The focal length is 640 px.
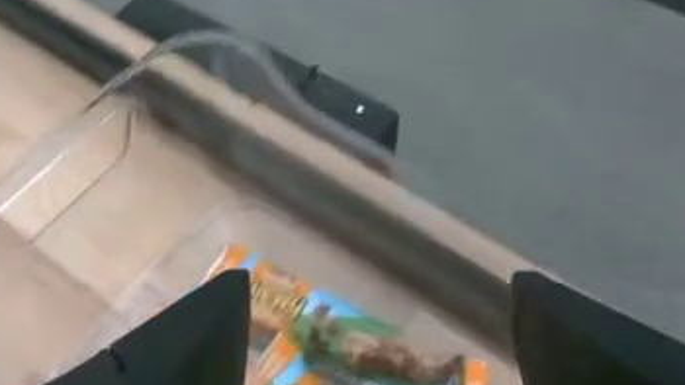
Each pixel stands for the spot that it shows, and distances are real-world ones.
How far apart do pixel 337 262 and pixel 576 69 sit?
4.265ft

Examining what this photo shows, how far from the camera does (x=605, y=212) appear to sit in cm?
127.0

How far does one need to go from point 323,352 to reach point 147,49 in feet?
0.701

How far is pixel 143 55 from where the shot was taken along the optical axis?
379 millimetres

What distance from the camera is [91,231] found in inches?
13.20

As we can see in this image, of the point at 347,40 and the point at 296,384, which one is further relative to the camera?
the point at 347,40

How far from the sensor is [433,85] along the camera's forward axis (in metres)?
1.454

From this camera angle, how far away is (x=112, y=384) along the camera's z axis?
0.215ft

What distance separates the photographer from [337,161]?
1.114 feet

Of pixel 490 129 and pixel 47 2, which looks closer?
pixel 47 2

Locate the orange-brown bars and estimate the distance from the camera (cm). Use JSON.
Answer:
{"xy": [359, 370], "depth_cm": 29.8}

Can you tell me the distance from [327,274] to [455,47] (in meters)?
1.282

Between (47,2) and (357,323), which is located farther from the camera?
(47,2)

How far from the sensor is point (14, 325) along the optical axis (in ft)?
1.018

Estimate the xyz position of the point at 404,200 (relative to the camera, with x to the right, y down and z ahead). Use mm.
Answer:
(31, 4, 327)

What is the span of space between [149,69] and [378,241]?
0.170 metres

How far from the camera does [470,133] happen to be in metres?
1.380

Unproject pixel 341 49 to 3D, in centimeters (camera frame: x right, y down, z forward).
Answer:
(-0.4, -34.2, 152.4)
